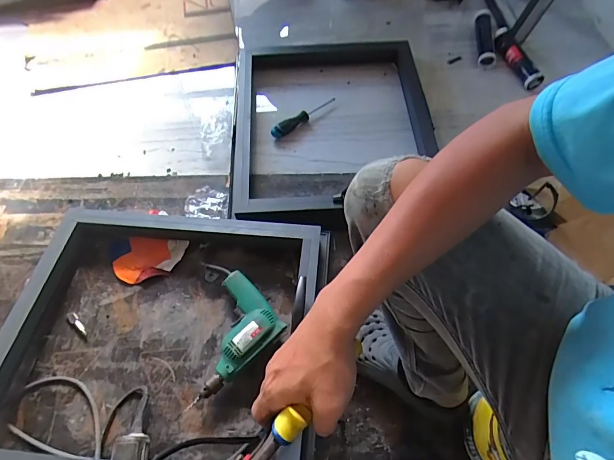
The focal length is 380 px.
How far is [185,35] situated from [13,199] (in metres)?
0.707

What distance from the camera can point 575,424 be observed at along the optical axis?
293mm

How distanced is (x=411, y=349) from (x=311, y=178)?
490mm

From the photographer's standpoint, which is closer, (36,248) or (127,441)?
(127,441)

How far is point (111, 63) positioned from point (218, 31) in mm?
345

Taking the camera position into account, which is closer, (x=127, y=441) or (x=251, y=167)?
(x=127, y=441)

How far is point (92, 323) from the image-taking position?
2.495 feet

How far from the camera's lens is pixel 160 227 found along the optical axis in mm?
794

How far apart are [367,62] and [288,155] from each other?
38.9cm

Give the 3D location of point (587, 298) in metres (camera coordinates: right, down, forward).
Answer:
(0.291, 0.071, 0.396)

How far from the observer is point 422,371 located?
0.580 metres

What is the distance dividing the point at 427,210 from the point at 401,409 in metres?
0.512

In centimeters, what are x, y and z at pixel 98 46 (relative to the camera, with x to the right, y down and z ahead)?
(-63.3, -55.7, 116.0)

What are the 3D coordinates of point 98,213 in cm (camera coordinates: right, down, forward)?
(-43.5, -3.4, 79.8)

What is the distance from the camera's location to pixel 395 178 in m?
0.401

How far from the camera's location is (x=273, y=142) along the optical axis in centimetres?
98.8

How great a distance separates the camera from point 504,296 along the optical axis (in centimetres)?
38.6

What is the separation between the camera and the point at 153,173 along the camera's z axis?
3.128 feet

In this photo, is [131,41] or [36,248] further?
[131,41]

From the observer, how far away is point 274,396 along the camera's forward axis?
0.332 meters

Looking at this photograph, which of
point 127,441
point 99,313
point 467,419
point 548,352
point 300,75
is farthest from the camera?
point 300,75

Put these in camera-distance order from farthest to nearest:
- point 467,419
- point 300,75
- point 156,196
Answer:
point 300,75
point 156,196
point 467,419

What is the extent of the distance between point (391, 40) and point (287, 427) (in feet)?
3.657
